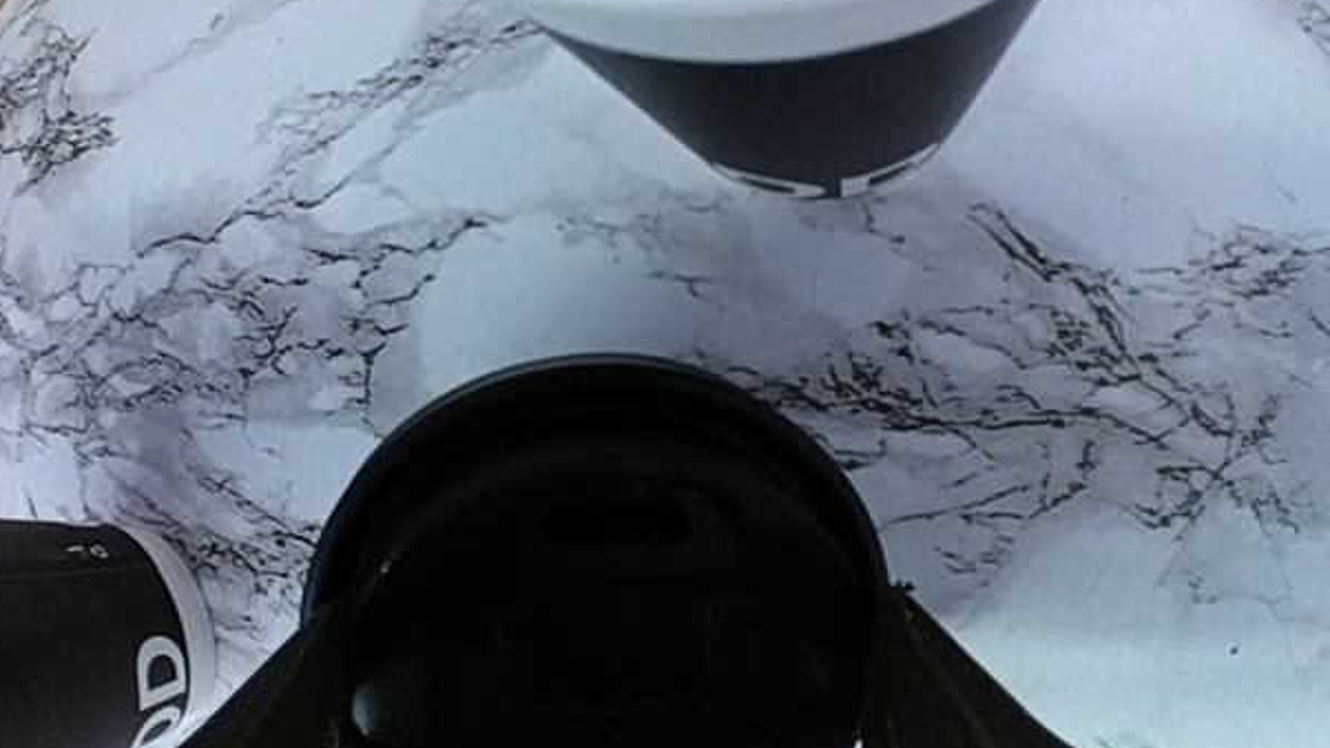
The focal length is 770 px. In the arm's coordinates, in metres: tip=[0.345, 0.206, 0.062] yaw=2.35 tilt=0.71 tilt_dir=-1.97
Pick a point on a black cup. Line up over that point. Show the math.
Black cup: at (63, 642)
Spot straight below the gripper: (612, 648)
Error right in the picture ≈ -0.130 m
Error up in the picture ≈ -0.026 m
Picture right, in the arm's axes = (cos(yaw), sin(yaw)) = (cos(2.35), sin(2.35)) = (-0.703, 0.711)
Picture up, in the arm's axes = (-sin(yaw), cos(yaw)) = (-0.711, -0.703)
Move = error right · picture right + error up · picture up = -0.130 · (-0.703, 0.711) + (-0.026) · (-0.711, -0.703) = (0.110, -0.074) m
New position = tip + move = (0.345, 0.206) + (0.110, -0.074) = (0.455, 0.132) m
Distance to move = √(0.110² + (-0.074)²) = 0.133 m
Lined up before the move (within 0.02 m)? 0.133 ≥ 0.02, so no
